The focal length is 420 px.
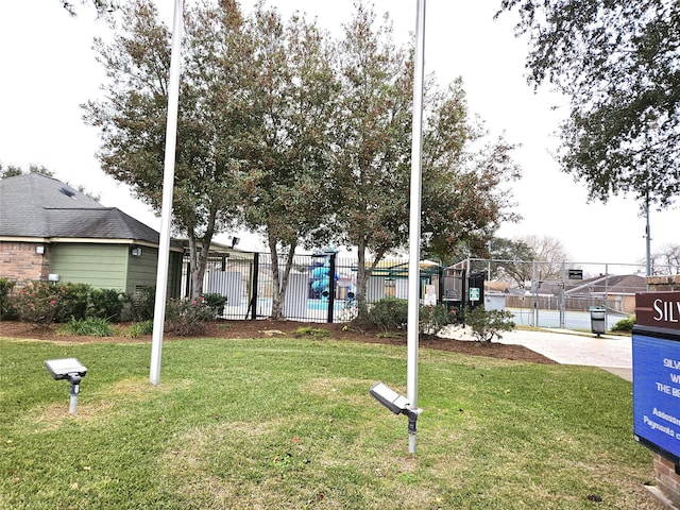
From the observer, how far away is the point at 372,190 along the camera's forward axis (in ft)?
34.8

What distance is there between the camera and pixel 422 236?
11.3 m

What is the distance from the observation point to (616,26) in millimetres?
6398

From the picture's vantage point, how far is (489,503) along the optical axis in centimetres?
269

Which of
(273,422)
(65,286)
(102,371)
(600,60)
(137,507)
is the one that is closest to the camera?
(137,507)

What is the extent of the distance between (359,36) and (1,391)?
10499mm

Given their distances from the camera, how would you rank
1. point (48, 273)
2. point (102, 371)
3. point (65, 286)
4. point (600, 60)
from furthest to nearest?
point (48, 273)
point (65, 286)
point (600, 60)
point (102, 371)

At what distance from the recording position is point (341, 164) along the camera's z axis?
1097 centimetres

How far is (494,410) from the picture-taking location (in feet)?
15.1

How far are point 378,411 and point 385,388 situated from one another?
988mm

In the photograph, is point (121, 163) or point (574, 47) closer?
point (574, 47)

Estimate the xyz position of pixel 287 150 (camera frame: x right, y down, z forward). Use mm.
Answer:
(-1408, -2802, 11266)

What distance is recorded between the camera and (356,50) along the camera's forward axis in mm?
11148

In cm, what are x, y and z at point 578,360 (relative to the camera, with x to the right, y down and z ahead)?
(462, 205, 815)

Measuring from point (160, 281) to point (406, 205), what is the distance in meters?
6.73

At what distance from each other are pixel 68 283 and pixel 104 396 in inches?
291

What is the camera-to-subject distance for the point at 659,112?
6.30 meters

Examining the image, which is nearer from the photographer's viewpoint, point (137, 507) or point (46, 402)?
point (137, 507)

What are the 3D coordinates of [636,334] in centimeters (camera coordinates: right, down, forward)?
(199, 53, 282)

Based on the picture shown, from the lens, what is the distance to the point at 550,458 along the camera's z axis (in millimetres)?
3422

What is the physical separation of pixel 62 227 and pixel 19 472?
10871mm

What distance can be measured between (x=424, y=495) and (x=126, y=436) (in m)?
2.44

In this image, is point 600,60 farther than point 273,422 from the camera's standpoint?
Yes
